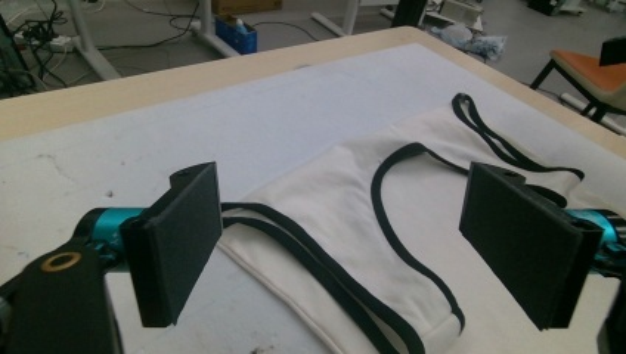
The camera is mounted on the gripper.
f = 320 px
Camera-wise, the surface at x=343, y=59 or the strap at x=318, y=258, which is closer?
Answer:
strap at x=318, y=258
